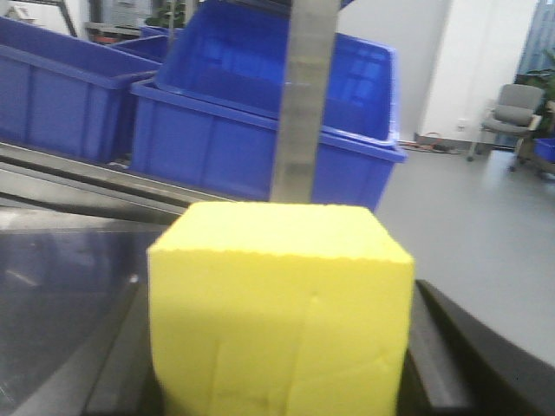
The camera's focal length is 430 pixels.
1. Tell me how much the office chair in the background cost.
Can't tell from the photo.
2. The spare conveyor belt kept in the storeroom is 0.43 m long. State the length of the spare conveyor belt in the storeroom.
The spare conveyor belt is 0.43 m long.
3. Work out how far point (x=127, y=333) is from the camera's viewpoint. [cm]
9.0
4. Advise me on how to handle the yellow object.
Grip it evenly from both sides, with only enough force to keep it from slipping.
5. Which of these two is further from the camera: the yellow foam block at (x=277, y=312), point (x=253, y=198)?
point (x=253, y=198)
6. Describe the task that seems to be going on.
A gripper seems to be holding a yellow object up close, perhaps to move or sort it near some blue bins.
